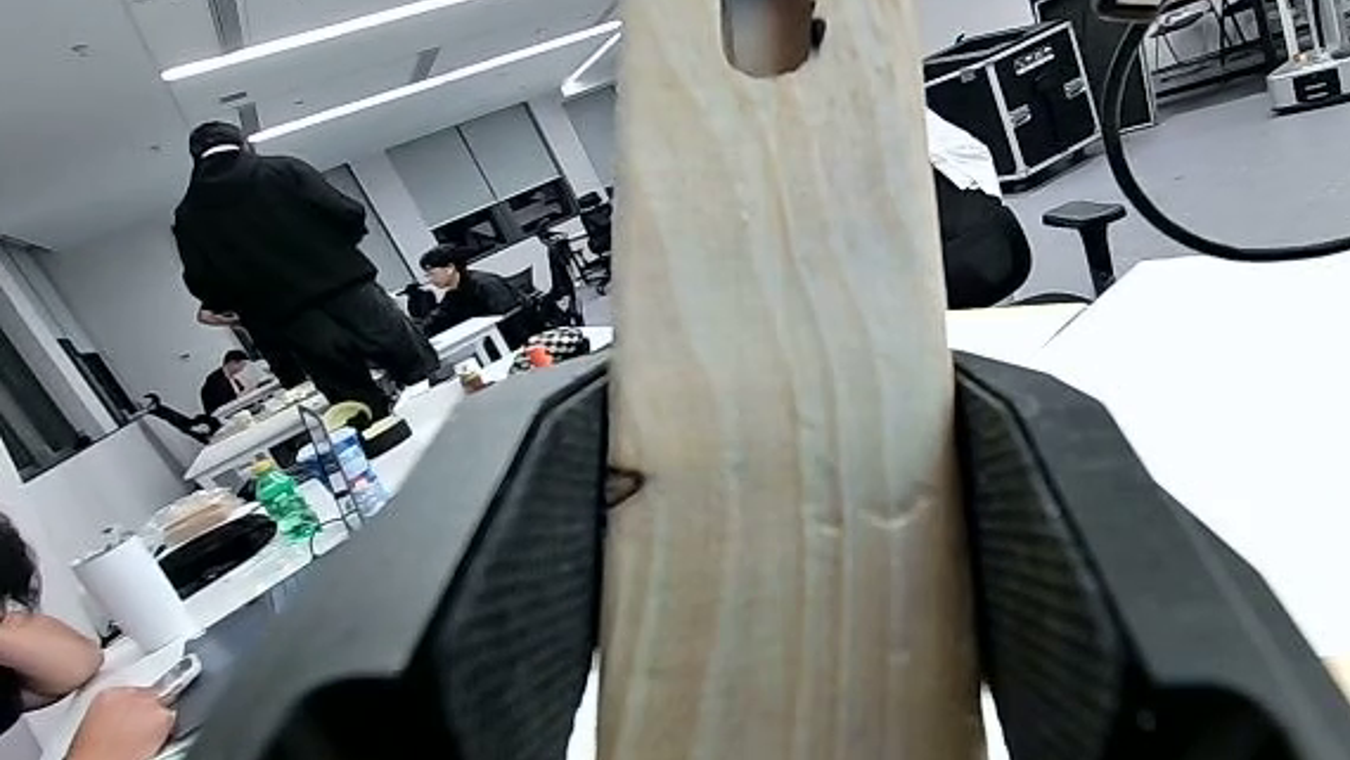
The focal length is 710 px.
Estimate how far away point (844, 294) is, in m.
0.08
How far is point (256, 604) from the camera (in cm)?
102.5
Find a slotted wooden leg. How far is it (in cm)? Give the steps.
Location: (782, 181)
Edges: (616, 272), (941, 272)
Size in pixels = 941 - 616 = 325 px
Actual size ≈ 3.9 cm
Distance from the camera = focal length * actual size / size in pixels = 710 * 3.9 / 325 = 8.5 cm
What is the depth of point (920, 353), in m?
0.08
